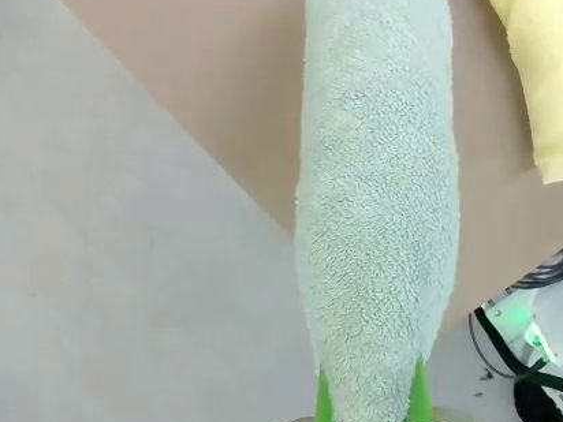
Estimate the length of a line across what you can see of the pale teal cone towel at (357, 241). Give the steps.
Real size ≈ 5.0 cm
Opposite edges: (295, 241), (458, 241)
Size in the image = 458 - 295 = 163 px
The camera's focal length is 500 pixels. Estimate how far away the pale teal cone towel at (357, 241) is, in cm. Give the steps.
Depth = focal length · real size / size in the image = 500 · 5.0 / 163 = 15.3 cm
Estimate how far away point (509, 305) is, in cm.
65.5
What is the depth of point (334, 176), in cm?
15.1
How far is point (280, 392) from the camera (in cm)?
175.0
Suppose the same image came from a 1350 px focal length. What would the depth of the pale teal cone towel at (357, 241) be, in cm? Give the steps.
Depth = focal length · real size / size in the image = 1350 · 5.0 / 163 = 41.4 cm
